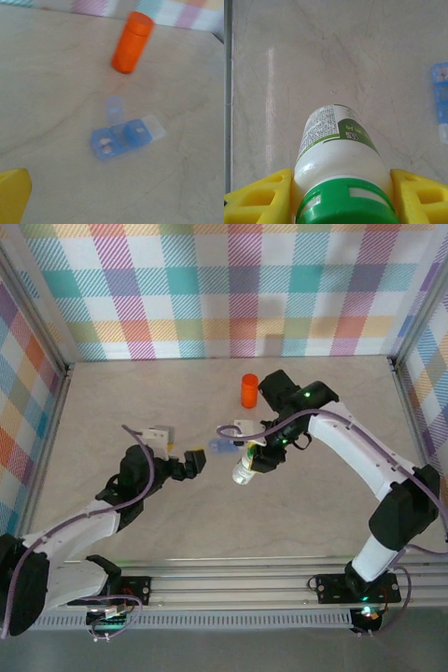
Do you know how far the fingertips are from the pale-blue pill box at pixel 124,137? Report lengths in inches. Roughly is fine. Leave out the unit.
7
